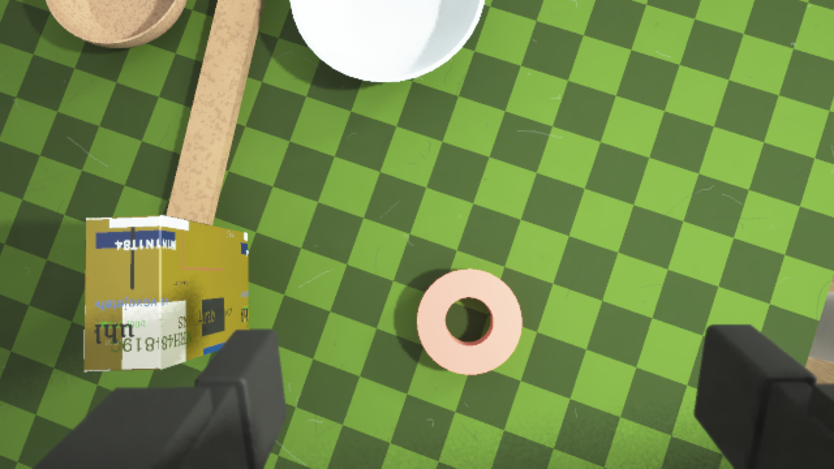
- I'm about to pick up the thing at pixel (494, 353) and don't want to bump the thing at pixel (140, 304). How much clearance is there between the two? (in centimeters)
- 12.1 cm.
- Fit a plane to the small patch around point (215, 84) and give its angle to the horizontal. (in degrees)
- 0 deg.
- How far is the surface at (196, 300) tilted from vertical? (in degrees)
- 0 deg.
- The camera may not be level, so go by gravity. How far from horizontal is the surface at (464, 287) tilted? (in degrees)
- 0 deg.
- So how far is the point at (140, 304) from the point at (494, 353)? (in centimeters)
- 21.0 cm.
